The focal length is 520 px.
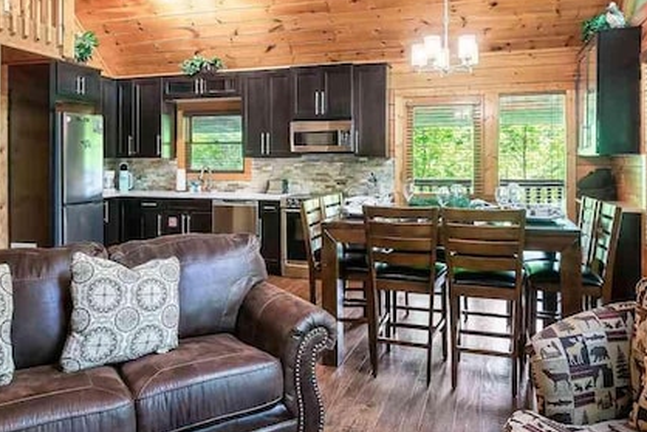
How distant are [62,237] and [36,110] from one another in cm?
126

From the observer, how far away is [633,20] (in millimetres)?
4101

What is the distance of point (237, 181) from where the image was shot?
260 inches

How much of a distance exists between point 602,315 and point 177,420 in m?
1.69

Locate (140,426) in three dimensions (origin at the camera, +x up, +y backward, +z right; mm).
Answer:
(-772, -1993, -678)

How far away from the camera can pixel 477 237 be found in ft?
9.48

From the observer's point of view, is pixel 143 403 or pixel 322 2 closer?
pixel 143 403

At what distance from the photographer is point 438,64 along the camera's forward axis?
11.6 ft

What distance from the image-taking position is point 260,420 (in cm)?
222

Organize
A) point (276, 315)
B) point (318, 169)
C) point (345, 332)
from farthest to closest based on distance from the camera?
point (318, 169)
point (345, 332)
point (276, 315)

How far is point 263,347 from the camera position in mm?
2420

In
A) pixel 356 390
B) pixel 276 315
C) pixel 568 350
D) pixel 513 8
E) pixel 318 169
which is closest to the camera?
pixel 568 350

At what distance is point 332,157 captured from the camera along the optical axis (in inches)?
241

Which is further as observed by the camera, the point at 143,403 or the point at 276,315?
the point at 276,315

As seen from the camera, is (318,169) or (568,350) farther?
(318,169)

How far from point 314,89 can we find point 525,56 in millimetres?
2280

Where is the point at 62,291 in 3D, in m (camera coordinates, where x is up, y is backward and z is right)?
(-0.33, -2.35, -1.16)

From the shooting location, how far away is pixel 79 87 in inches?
207

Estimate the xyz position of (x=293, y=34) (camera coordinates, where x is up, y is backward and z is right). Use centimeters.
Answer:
(204, -568, -34)

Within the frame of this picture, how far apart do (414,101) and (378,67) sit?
1.88ft

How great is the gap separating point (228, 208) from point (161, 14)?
2.35 meters

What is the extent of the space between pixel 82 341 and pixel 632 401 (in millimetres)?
2151

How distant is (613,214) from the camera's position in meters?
2.99
